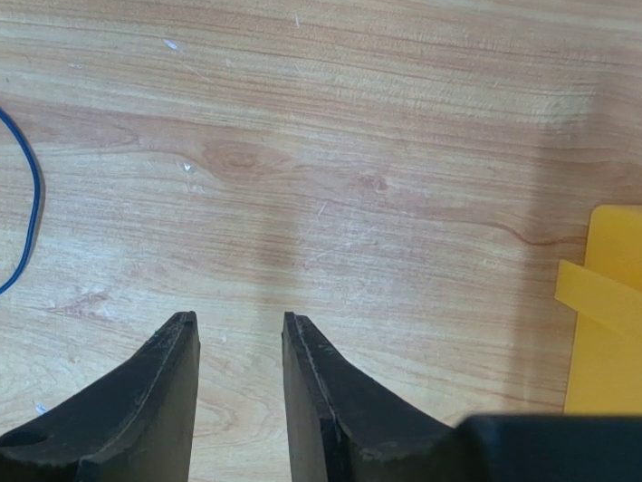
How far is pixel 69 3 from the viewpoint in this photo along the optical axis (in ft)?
0.60

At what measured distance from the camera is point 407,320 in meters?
0.21

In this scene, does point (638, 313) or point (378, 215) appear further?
point (378, 215)

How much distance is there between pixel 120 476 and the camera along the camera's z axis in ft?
0.19

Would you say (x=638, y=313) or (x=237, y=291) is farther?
(x=237, y=291)

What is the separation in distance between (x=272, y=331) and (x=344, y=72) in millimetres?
93

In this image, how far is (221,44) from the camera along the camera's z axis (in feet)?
0.63

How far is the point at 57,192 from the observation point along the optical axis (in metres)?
0.19

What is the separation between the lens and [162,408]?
0.09 metres

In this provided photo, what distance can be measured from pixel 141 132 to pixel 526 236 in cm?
13.8

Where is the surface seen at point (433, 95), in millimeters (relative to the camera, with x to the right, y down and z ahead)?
(36, -48, 202)

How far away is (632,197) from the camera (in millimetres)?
216

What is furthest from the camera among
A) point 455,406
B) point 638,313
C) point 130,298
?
point 455,406

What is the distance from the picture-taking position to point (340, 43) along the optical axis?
195mm

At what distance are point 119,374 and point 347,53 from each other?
0.14 m

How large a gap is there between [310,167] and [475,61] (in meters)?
0.06

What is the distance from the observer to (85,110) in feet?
0.62

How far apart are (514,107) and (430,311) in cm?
7.5

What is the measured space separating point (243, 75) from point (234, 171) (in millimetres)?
32

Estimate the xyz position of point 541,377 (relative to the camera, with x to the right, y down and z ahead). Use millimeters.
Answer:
(80, 50, 225)

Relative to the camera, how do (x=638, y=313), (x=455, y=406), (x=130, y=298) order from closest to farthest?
(x=638, y=313), (x=130, y=298), (x=455, y=406)

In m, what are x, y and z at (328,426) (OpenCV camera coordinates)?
(0.001, 0.024, 0.077)

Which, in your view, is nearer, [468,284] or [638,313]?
[638,313]
